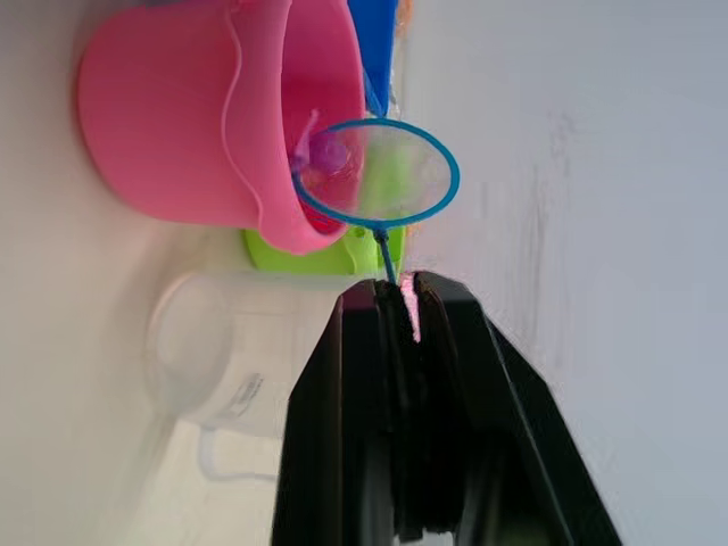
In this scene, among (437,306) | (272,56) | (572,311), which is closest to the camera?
(437,306)

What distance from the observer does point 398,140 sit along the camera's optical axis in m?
0.184

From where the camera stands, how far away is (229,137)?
13.6 cm

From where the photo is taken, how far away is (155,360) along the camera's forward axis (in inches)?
7.87

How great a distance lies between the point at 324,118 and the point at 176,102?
0.275ft

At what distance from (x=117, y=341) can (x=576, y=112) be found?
2.404 feet

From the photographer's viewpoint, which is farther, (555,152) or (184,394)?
(555,152)

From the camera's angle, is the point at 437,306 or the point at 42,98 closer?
the point at 437,306

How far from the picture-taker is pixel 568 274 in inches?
26.96

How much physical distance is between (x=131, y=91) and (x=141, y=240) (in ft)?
0.222

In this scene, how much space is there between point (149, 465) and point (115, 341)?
0.197 feet

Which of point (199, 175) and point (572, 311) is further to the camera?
point (572, 311)

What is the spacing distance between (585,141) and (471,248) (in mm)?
241

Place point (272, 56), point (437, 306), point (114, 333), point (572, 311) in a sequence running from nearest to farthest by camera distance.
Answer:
point (437, 306) < point (272, 56) < point (114, 333) < point (572, 311)

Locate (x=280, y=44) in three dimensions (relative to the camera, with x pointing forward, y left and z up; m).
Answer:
(0.128, 0.025, 0.066)

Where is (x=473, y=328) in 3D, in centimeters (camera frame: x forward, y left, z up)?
(6.8, -1.6, -0.9)

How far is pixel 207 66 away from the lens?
0.437 ft

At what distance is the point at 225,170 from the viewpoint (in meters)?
0.143

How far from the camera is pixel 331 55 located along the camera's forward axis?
0.199 m

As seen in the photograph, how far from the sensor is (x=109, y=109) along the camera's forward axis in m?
0.147

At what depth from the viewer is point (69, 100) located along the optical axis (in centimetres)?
15.1

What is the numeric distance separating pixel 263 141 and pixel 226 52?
2.8cm

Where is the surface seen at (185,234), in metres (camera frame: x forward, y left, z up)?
(0.217, 0.088, 0.017)
